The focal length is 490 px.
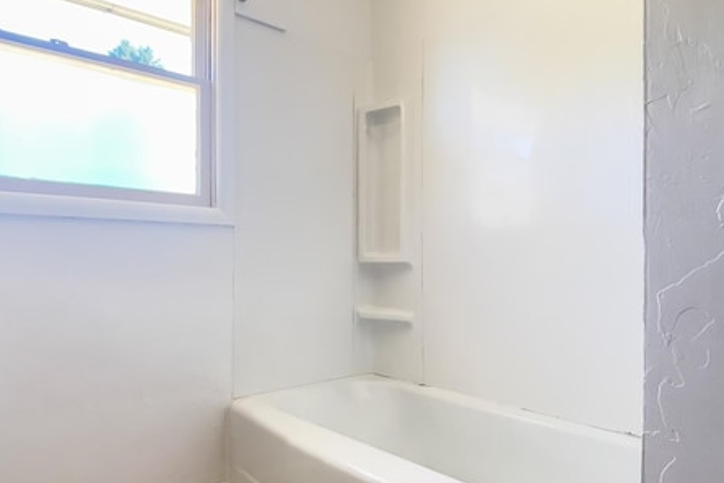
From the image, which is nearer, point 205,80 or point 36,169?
point 36,169

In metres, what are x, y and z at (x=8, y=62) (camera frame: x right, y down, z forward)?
(-1.19, -0.60, 1.63)

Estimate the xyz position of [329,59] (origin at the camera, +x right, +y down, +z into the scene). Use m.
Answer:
(-0.16, -0.89, 2.41)

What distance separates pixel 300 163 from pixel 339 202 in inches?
11.3

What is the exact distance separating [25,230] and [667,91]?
1.77 metres

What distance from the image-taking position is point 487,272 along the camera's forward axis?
2.02m

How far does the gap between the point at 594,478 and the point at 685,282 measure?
1375 mm

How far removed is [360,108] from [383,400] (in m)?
1.45

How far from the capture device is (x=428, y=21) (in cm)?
228

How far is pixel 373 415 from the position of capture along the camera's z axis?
7.34ft

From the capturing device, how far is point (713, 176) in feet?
1.64

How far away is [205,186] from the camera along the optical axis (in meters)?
2.04

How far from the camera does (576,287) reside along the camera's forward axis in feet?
5.74

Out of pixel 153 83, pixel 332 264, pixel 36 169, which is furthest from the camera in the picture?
pixel 332 264

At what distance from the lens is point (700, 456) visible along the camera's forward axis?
0.50 m

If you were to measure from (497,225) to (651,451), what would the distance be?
1.50 metres

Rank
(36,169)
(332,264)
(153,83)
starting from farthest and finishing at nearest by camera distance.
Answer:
(332,264) > (153,83) > (36,169)

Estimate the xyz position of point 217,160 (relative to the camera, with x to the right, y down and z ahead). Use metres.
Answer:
(-0.61, -0.34, 2.03)

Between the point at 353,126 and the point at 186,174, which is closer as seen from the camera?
the point at 186,174

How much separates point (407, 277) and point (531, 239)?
2.12 feet

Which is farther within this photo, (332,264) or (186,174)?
(332,264)

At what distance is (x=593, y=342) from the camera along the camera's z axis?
67.2 inches

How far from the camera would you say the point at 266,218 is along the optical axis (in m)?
2.17
